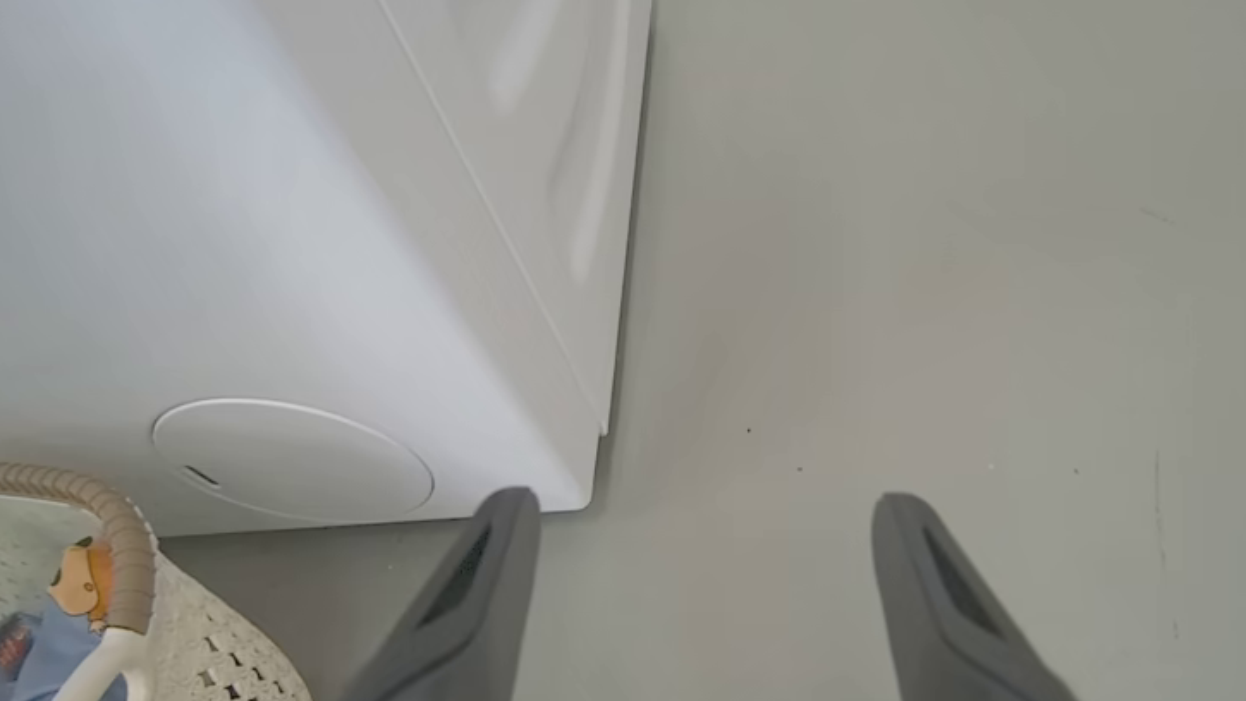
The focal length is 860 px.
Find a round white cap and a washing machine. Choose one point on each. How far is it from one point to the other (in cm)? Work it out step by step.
Round white cap: at (294, 457), depth: about 33.7 cm
Washing machine: at (93, 105), depth: about 19.7 cm
Difference in the image plane: about 9.7 cm
Depth difference = 33.7 - 19.7 = 14.0 cm
Total distance = sqrt(difference in the image plane^2 + depth difference^2) = sqrt(9.7^2 + 14.0^2) = 17.0 cm
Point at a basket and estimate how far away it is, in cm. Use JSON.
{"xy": [129, 569], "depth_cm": 26.3}
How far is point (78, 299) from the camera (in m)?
0.26
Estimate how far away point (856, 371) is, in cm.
40.2
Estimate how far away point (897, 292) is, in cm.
42.3
